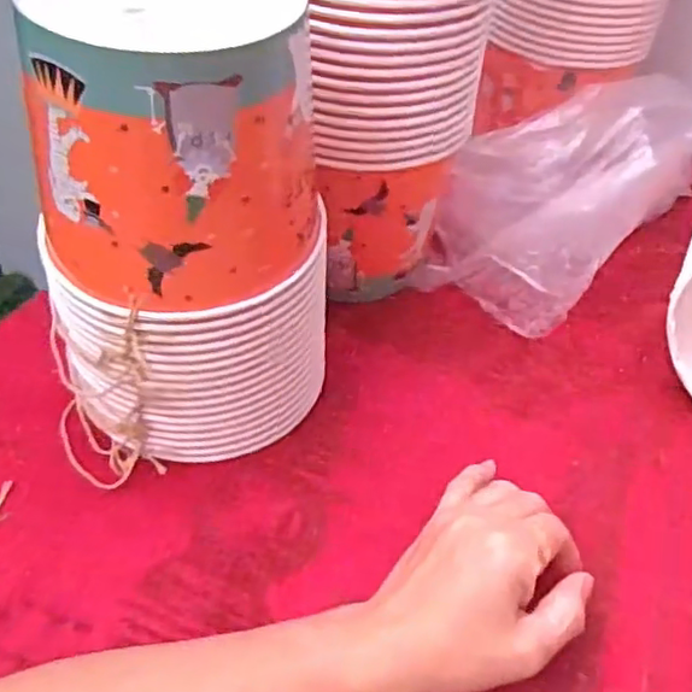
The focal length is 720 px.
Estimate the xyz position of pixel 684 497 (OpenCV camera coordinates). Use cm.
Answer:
(21.9, 9.7, 46.6)

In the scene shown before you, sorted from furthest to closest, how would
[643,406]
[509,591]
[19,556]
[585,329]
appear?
[585,329] > [643,406] > [19,556] > [509,591]

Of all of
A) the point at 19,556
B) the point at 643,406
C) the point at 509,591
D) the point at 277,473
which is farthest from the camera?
the point at 643,406

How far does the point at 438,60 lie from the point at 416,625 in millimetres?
352

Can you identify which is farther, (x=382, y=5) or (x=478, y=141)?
(x=478, y=141)

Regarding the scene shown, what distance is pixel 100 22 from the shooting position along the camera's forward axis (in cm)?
31.3

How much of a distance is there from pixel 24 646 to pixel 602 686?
0.986 feet

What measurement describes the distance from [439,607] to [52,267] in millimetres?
268

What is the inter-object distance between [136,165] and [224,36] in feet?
0.23

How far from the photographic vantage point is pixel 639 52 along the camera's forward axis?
2.046ft

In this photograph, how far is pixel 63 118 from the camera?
12.61 inches

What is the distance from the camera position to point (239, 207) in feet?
1.15

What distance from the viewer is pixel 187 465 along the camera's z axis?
465 millimetres

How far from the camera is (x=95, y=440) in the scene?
1.544ft

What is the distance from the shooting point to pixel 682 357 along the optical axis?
49.9 centimetres

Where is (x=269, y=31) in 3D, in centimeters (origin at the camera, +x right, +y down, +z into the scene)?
(-3.4, -14.0, 32.0)

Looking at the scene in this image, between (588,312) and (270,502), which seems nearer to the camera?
(270,502)

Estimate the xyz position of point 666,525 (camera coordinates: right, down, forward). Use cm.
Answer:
(20.0, 11.1, 45.0)

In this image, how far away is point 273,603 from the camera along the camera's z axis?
40.3cm

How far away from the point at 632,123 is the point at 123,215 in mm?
438

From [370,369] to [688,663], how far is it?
26.6cm

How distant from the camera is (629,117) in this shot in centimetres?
58.7

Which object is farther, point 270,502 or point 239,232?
point 270,502
